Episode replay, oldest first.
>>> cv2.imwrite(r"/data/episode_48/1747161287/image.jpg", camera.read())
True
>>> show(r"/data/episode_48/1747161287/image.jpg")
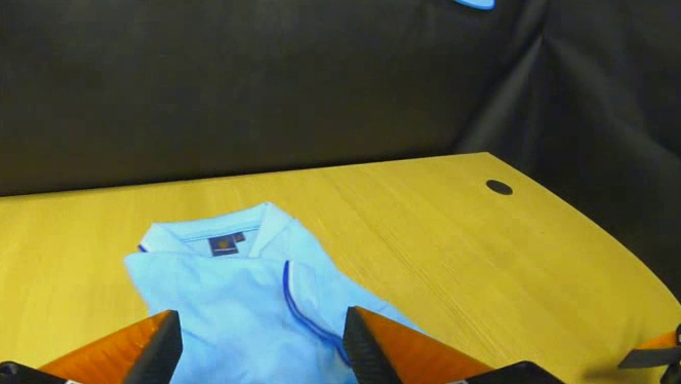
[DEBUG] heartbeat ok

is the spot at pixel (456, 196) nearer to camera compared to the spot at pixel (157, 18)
No.
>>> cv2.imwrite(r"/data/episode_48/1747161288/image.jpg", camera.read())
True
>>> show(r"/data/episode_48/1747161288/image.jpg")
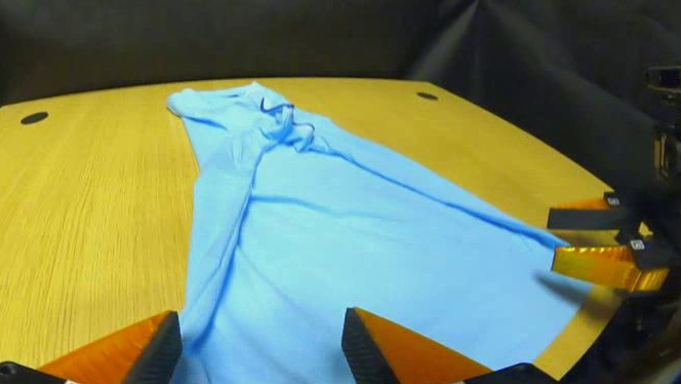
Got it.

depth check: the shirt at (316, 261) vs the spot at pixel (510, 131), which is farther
The spot at pixel (510, 131).
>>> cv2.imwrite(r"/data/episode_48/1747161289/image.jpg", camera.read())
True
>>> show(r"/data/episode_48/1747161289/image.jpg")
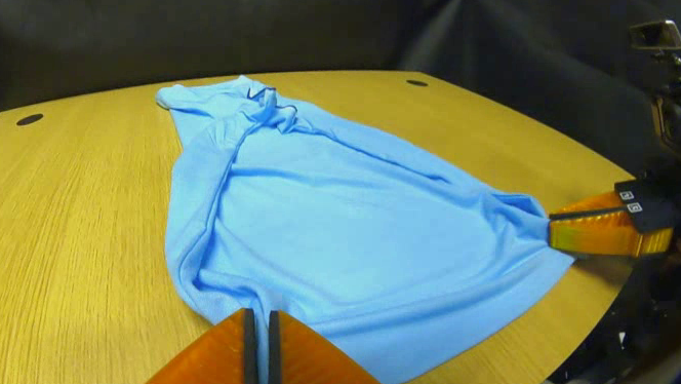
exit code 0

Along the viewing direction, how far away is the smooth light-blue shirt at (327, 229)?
0.241 meters.
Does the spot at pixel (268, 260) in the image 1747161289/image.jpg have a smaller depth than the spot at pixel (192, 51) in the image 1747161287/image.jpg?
Yes.
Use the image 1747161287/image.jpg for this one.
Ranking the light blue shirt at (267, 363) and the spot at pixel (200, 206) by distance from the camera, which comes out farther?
The spot at pixel (200, 206).
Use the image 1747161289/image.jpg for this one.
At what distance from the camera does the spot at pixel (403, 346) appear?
0.158 meters.
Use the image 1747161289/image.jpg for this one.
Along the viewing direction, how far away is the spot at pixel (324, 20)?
0.672 meters.
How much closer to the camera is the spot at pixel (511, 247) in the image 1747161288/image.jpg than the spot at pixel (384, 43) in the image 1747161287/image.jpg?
0.139 meters.
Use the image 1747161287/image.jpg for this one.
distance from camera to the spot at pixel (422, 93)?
0.514 meters.
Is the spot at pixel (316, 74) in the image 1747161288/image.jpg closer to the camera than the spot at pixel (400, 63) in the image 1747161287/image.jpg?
No.
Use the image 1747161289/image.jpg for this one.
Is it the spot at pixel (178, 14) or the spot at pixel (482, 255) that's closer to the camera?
The spot at pixel (482, 255).
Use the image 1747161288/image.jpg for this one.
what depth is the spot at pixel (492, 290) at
0.237 meters.
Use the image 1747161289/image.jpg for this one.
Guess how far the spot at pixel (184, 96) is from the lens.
0.454 meters.
